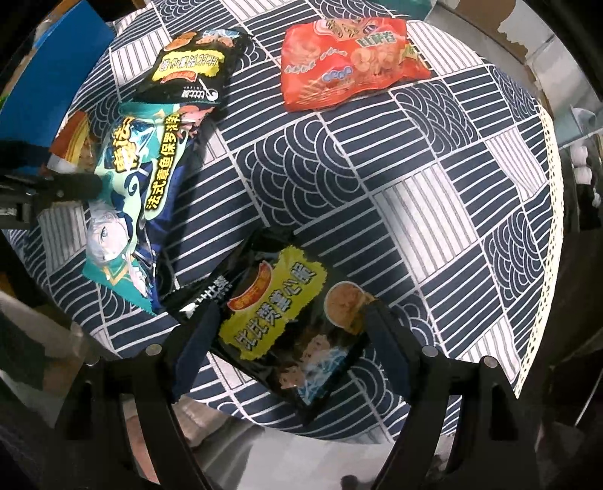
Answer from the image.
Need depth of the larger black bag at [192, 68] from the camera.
approximately 12.9 cm

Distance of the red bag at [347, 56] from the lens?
approximately 11.9 cm

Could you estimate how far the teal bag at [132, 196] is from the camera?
approximately 13.1 cm

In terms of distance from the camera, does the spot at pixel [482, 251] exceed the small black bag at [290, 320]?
yes

